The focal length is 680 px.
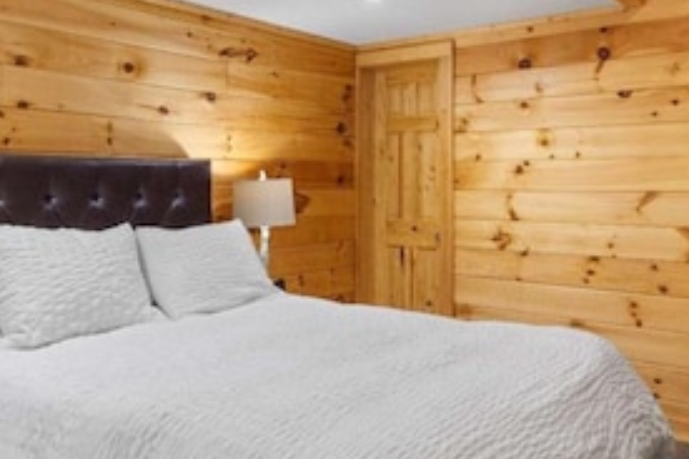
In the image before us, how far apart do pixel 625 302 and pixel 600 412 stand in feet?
5.88

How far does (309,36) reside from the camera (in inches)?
162

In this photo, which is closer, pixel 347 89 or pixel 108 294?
pixel 108 294

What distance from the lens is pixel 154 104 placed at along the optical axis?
3283 mm

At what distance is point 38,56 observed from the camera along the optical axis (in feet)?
9.23

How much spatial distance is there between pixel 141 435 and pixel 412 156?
10.4ft

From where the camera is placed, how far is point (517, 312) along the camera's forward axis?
382 cm

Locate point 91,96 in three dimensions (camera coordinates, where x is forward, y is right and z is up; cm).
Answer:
(301, -114, 60)

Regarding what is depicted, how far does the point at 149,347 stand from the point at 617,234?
243 centimetres

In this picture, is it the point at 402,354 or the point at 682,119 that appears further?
the point at 682,119

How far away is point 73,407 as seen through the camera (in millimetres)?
1634

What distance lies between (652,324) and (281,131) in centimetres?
223

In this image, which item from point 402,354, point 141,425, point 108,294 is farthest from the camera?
point 108,294

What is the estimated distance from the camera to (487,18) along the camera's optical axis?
3.68 meters

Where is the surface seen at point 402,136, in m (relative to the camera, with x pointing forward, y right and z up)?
(4.43, 0.37, 0.62)

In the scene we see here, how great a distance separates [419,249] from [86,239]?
2376 millimetres

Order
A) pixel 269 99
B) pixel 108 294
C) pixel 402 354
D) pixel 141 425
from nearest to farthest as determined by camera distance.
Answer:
pixel 141 425, pixel 402 354, pixel 108 294, pixel 269 99

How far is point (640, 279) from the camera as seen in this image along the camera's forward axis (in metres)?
3.40

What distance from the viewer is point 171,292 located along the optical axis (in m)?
2.63

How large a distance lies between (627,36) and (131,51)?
2427mm

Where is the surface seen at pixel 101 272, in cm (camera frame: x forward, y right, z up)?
(237, -85, -14)

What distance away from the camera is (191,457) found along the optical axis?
137 cm

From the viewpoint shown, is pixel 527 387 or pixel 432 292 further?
pixel 432 292
